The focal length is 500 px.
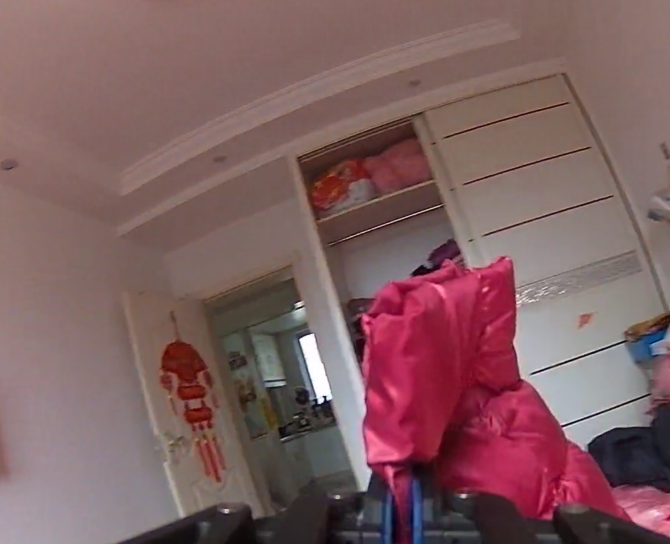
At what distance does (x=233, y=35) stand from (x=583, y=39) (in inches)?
61.43

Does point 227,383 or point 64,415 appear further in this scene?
point 227,383

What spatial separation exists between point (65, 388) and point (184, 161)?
1.240 m

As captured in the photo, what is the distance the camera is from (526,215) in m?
2.261

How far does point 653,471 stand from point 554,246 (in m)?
1.487

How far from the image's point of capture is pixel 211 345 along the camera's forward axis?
3190 millimetres

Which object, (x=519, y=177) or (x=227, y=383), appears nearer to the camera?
(x=519, y=177)

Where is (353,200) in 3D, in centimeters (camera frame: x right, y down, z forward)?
(9.2, -37.4, 262.1)

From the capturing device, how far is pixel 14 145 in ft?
6.164

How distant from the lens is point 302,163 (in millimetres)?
2665

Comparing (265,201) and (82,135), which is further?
(265,201)

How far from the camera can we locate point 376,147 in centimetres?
267.8

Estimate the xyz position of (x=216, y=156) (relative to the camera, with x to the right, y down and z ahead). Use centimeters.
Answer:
(-62.4, -61.0, 253.4)

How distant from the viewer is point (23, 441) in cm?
165.4

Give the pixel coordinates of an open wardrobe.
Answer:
(383,260)

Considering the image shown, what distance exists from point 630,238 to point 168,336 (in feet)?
8.301

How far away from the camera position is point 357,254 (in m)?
2.848

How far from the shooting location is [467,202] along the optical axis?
2358 mm
